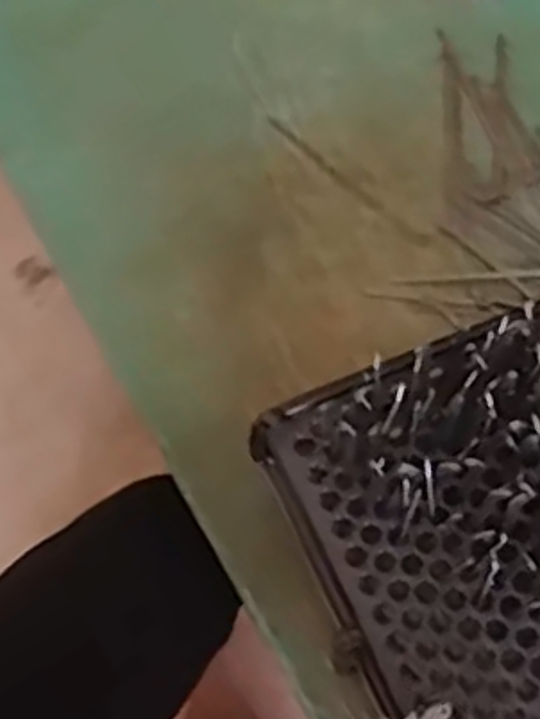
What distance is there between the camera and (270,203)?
555 millimetres

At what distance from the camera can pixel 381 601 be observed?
15.01 inches

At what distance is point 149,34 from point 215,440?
0.804 ft

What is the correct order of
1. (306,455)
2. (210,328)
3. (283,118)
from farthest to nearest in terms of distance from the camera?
1. (283,118)
2. (210,328)
3. (306,455)

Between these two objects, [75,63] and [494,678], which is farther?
[75,63]

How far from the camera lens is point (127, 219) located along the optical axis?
22.50 inches

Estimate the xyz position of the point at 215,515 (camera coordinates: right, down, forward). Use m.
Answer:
(-0.024, 0.071, 0.480)

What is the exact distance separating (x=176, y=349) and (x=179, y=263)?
0.163ft

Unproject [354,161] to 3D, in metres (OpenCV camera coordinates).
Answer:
(0.046, -0.105, 0.568)

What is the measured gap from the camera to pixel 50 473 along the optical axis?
44.91 inches

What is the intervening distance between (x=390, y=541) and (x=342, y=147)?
25.9 centimetres

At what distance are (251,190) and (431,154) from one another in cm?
10.0

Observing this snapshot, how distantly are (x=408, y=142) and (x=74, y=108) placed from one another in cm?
18.4

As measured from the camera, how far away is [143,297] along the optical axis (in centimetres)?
54.6

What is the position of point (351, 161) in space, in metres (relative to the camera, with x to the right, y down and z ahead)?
(0.044, -0.105, 0.569)

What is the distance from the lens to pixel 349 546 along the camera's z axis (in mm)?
389

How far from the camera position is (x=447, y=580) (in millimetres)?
382

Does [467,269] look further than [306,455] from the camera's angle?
Yes

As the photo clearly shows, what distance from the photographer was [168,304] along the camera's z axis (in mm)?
539

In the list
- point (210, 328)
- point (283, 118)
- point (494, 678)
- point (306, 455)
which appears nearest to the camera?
point (494, 678)

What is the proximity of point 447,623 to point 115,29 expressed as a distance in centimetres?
39.3

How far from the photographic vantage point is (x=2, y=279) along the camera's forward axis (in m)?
1.25
